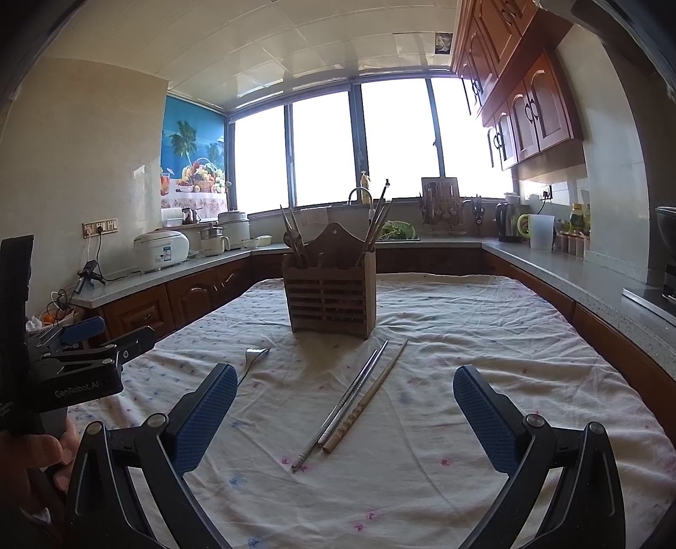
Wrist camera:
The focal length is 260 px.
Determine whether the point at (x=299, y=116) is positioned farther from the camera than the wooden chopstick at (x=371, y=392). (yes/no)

Yes

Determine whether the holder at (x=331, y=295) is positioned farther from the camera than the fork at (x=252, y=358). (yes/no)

Yes

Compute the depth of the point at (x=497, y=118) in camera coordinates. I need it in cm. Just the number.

120.6

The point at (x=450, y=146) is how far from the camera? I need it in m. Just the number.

1.757

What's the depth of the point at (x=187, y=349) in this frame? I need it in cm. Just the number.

38.9

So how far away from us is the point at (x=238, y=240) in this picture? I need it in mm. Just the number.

1844

